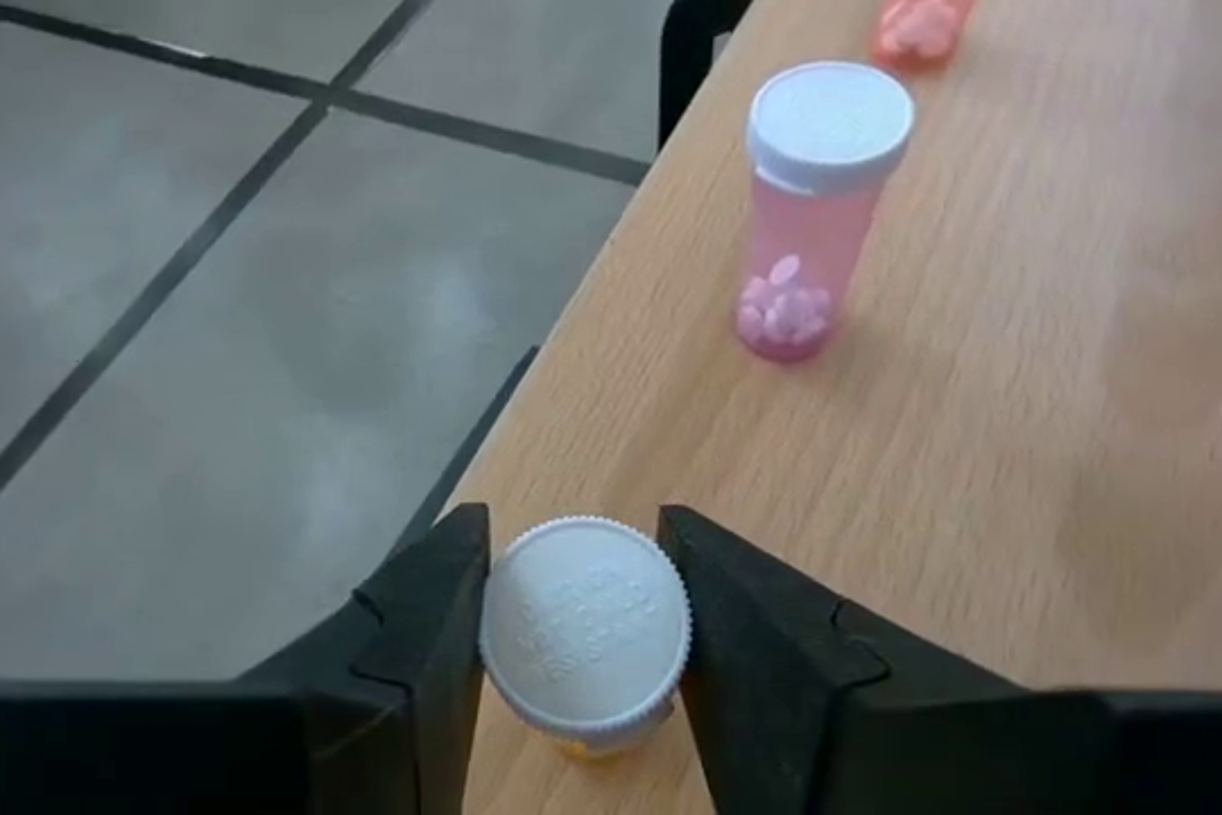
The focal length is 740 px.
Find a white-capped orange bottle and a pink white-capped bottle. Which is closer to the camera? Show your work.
White-capped orange bottle: pixel (580, 635), depth ≈ 8.4 cm
Pink white-capped bottle: pixel (799, 209), depth ≈ 12.9 cm
Comparison: 8.4 < 12.9
Closer to the camera: white-capped orange bottle
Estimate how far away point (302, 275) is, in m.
1.530
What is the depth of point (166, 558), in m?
1.268
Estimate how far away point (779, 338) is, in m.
0.162
